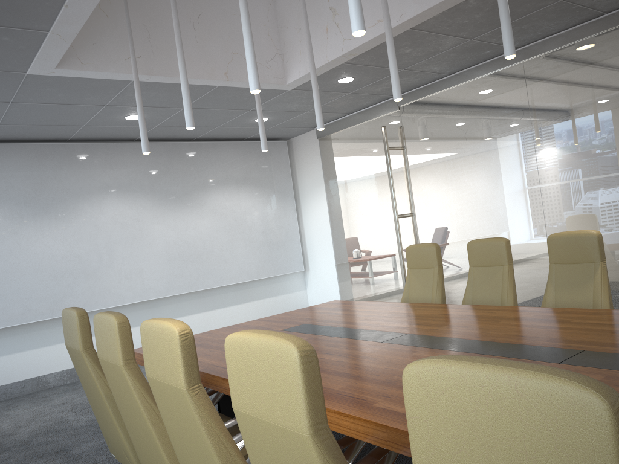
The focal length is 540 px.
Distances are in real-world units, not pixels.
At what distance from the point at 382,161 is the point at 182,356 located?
6659 millimetres

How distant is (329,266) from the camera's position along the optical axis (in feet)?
32.0

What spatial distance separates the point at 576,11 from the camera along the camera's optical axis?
17.5 ft

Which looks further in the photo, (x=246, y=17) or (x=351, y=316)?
(x=351, y=316)

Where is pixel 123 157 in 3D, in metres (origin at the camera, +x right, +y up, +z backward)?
(-2.87, 1.14, -8.24)

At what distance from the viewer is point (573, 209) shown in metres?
6.07

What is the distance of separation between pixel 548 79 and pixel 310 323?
4006 millimetres

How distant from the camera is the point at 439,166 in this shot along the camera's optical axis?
749 cm

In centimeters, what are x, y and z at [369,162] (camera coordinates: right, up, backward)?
(96, 112, -858)

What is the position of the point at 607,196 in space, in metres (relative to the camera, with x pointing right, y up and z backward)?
(3.20, 0.38, -5.76)

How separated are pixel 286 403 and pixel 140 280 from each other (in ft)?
23.7

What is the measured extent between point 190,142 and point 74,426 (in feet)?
16.0

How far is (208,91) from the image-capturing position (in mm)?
6364

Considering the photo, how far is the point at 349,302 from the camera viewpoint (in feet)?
18.5

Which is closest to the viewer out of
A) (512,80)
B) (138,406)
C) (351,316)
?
(138,406)

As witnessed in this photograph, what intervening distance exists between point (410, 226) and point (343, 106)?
207 cm

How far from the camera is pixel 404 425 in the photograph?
2.08m

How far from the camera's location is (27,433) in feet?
18.4

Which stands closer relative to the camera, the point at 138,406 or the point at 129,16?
the point at 138,406

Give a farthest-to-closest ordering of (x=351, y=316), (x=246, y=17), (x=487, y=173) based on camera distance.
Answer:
(x=487, y=173) > (x=351, y=316) > (x=246, y=17)

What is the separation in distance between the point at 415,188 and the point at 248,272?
10.9 ft

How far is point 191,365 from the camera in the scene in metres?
2.11

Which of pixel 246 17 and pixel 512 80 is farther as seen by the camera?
pixel 512 80
